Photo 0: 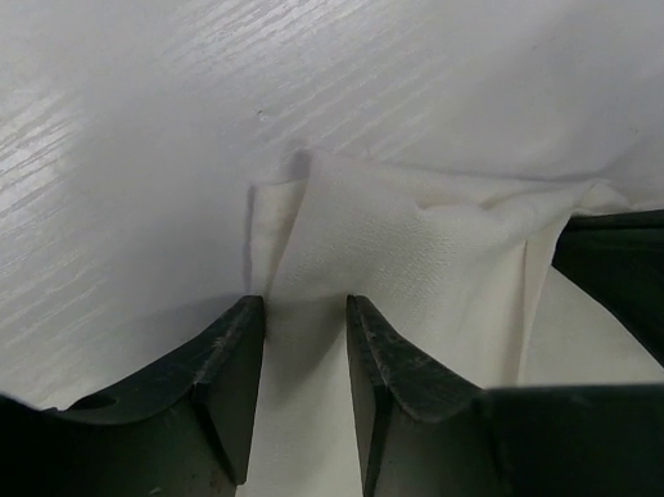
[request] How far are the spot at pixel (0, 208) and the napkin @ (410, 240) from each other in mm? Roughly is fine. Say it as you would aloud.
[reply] one hundred nine millimetres
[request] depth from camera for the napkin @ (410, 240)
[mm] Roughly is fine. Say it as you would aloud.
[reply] one hundred fifty millimetres
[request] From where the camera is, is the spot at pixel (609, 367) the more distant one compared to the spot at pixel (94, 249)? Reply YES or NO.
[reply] YES
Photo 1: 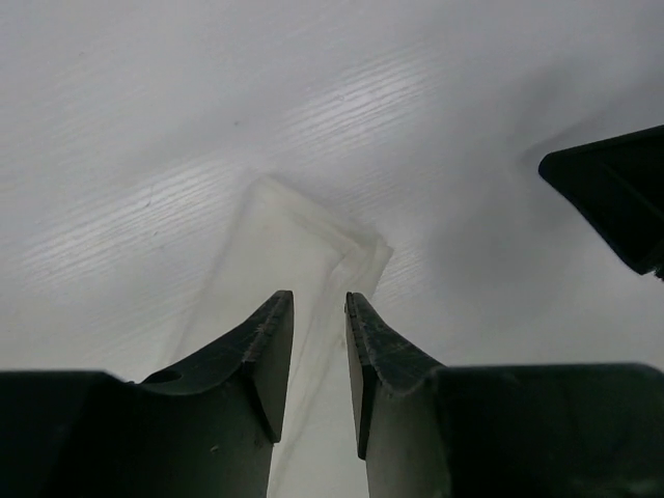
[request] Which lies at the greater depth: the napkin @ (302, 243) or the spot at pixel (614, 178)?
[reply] the napkin @ (302, 243)
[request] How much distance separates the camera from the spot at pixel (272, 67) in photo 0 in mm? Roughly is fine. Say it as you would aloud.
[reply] one hundred thirty-four millimetres
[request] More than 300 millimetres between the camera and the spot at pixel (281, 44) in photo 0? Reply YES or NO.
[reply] NO
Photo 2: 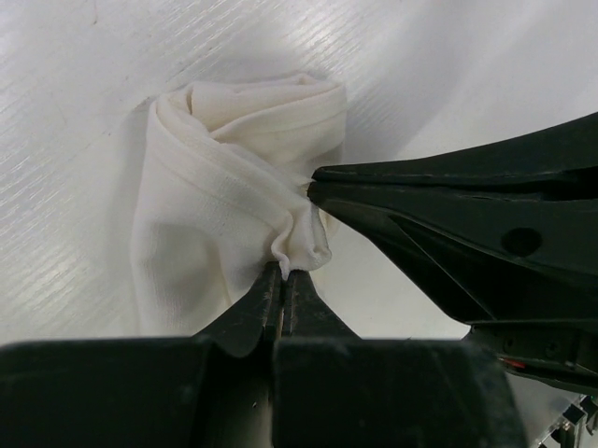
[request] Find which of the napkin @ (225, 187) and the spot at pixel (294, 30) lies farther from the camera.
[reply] the spot at pixel (294, 30)
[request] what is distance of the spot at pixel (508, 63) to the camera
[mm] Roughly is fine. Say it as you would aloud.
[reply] two hundred two millimetres
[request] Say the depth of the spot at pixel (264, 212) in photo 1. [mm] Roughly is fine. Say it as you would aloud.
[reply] two hundred forty-six millimetres
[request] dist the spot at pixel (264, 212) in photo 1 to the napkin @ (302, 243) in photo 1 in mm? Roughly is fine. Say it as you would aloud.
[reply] thirty millimetres
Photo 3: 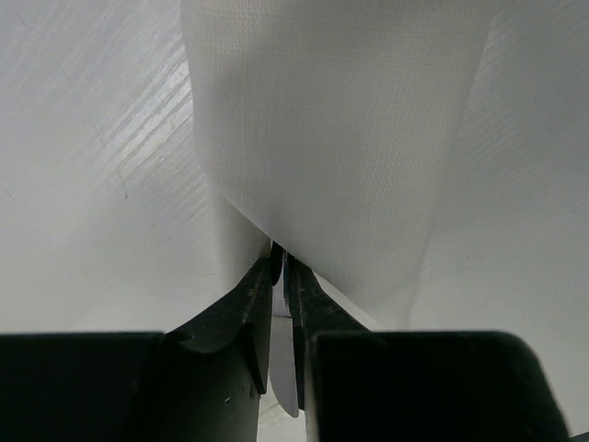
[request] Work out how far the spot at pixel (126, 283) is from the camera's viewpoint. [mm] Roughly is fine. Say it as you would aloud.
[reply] one hundred seventy-six millimetres
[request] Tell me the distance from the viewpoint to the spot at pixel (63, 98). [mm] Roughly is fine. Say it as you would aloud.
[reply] one hundred twenty-six millimetres
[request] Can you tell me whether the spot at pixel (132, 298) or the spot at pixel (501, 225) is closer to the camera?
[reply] the spot at pixel (501, 225)
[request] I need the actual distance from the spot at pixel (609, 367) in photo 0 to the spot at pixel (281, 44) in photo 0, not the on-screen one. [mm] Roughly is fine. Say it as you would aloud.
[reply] one hundred ninety millimetres
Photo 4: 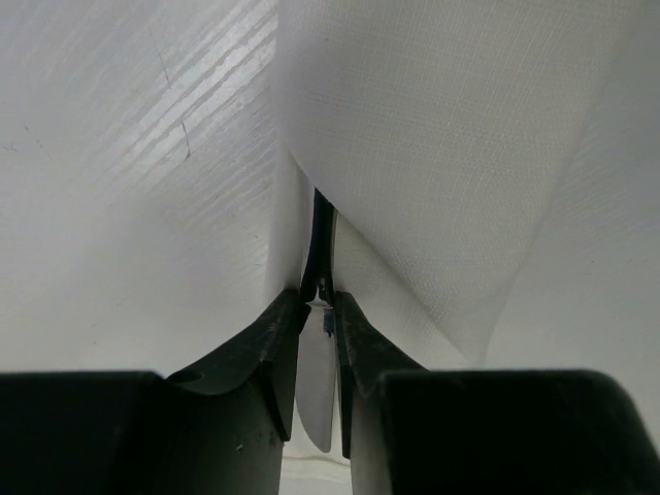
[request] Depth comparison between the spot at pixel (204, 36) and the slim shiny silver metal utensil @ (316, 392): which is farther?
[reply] the slim shiny silver metal utensil @ (316, 392)
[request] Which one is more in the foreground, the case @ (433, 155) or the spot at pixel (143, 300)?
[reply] the case @ (433, 155)
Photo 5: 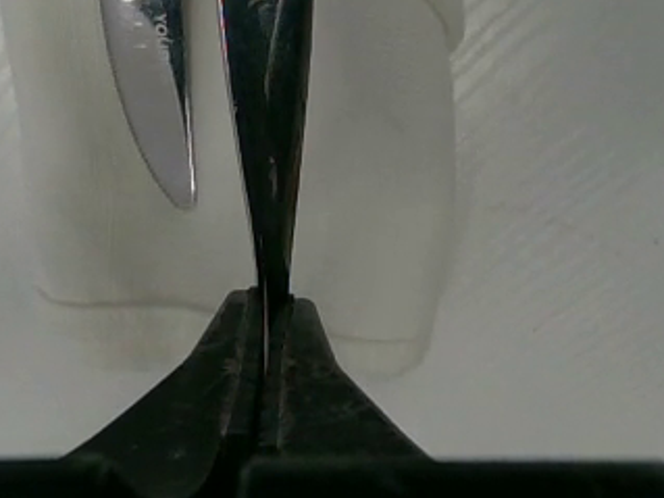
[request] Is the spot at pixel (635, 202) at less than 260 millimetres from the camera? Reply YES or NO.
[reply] YES
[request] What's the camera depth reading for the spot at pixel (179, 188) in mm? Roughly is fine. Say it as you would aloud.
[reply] one hundred ninety-one millimetres
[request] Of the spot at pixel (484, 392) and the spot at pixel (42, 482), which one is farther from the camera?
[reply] the spot at pixel (484, 392)
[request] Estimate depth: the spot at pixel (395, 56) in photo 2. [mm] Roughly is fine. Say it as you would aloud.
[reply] one hundred sixty-four millimetres
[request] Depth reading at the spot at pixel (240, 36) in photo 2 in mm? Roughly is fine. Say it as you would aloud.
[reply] one hundred twenty-eight millimetres
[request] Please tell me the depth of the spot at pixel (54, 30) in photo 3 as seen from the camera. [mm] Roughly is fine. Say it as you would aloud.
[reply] one hundred fourteen millimetres
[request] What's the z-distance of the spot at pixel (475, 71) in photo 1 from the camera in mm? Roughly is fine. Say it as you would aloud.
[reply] two hundred fifty-five millimetres
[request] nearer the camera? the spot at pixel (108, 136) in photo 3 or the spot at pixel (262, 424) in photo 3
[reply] the spot at pixel (262, 424) in photo 3
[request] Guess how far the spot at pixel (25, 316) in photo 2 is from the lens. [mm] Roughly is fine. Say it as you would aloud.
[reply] one hundred thirty-three millimetres
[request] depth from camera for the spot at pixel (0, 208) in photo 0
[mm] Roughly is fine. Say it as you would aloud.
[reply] one hundred twenty millimetres
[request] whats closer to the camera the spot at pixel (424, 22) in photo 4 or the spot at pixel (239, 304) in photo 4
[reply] the spot at pixel (424, 22) in photo 4
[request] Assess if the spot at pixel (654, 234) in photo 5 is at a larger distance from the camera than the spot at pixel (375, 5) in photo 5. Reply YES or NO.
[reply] YES
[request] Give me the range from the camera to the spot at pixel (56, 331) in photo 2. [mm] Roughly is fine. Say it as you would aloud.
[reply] one hundred forty-one millimetres
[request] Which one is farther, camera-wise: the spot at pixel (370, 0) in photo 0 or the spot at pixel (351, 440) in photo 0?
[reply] the spot at pixel (351, 440) in photo 0
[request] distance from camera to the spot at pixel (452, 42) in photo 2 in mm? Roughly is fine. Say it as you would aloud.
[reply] one hundred seventy-six millimetres
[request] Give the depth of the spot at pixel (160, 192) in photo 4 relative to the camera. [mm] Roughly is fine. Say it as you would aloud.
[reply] one hundred thirty-nine millimetres
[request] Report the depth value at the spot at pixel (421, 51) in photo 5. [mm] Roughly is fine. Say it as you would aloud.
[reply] one hundred seventy-two millimetres
